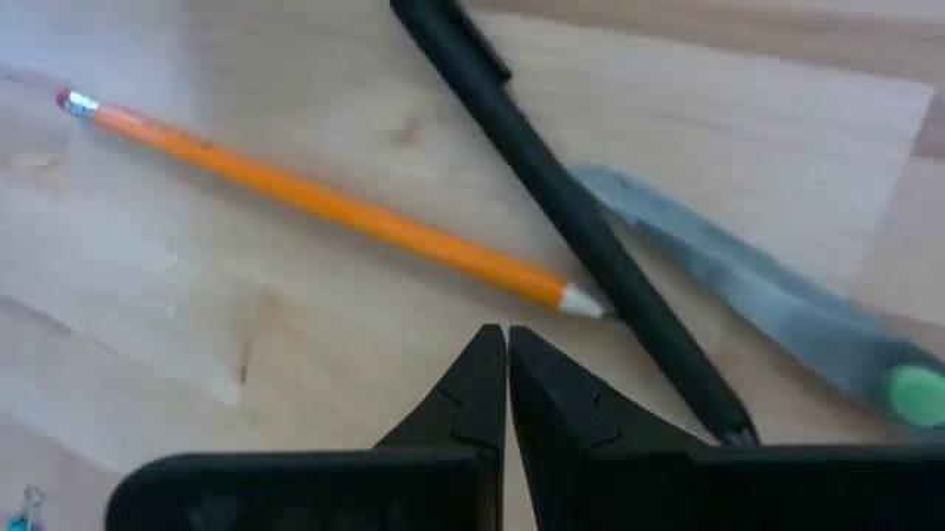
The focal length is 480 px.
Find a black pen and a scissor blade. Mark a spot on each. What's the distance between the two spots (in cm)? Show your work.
Black pen: pixel (575, 221), depth ≈ 10.9 cm
Scissor blade: pixel (740, 288), depth ≈ 10.3 cm
Offset in the image plane ≈ 3.8 cm
Depth offset = 10.9 - 10.3 = 0.6 cm
Total distance = √(offset in the image plane² + depth offset²) = √(3.8² + 0.6²) = 3.8 cm
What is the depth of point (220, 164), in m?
0.14
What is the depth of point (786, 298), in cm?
10.1
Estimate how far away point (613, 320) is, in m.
0.11
